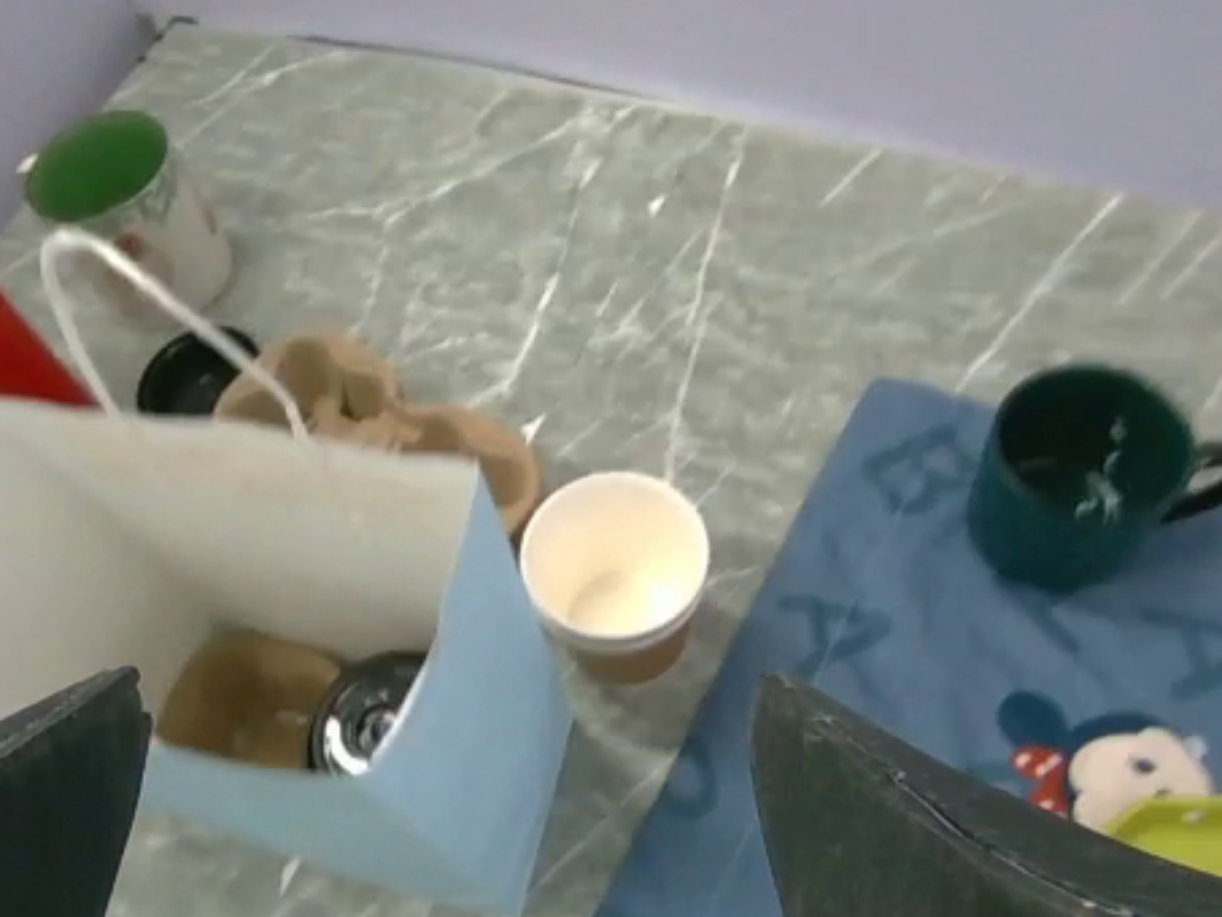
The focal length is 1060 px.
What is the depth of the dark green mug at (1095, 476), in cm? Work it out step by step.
Physical span ≈ 9.8 cm
Edges: (1031, 375), (1140, 548)
Span in the image = sqrt((1140 - 1031)^2 + (548 - 375)^2) = 204 px
Distance from the camera = focal length * physical span / span in the image = 1060 * 9.8 / 204 = 50.9 cm
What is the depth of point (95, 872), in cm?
13.2
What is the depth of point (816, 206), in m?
0.71
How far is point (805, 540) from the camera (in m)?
0.60
